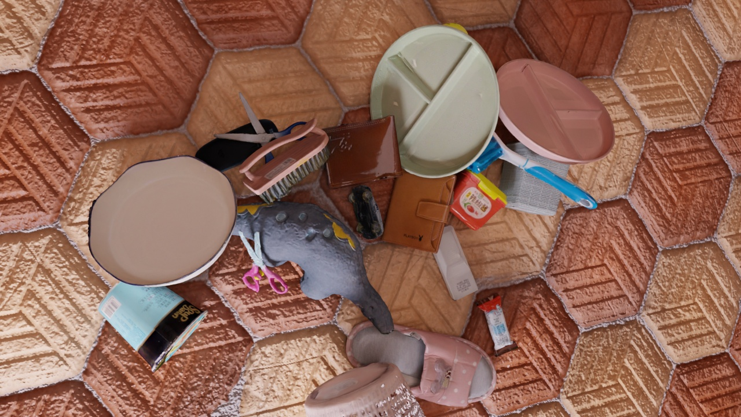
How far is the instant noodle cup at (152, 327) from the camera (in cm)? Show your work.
Opposite edges: (115, 284), (181, 346)
Real size parallel to the image plane ≈ 13.0 cm
Size in pixels = √((181 - 115)² + (346 - 284)²) = 91 px
Focal length ≈ 530 px
Distance from the camera = focal length · real size / size in pixels = 530 · 13.0 / 91 = 75.7 cm
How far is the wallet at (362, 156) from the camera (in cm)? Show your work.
Opposite edges: (326, 162), (398, 149)
Real size parallel to the image plane ≈ 11.8 cm
Size in pixels = √((398 - 326)² + (162 - 149)²) = 73 px
Distance from the camera = focal length · real size / size in pixels = 530 · 11.8 / 73 = 85.7 cm
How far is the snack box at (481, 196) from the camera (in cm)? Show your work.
Opposite edges: (457, 174), (498, 211)
Real size parallel to the image plane ≈ 9.2 cm
Size in pixels = √((498 - 457)² + (211 - 174)²) = 55 px
Distance from the camera = focal length · real size / size in pixels = 530 · 9.2 / 55 = 88.7 cm
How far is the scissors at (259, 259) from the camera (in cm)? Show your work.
Opposite edges: (241, 231), (273, 291)
Real size parallel to the image plane ≈ 10.1 cm
Size in pixels = √((273 - 241)² + (291 - 231)²) = 68 px
Distance from the camera = focal length · real size / size in pixels = 530 · 10.1 / 68 = 78.7 cm
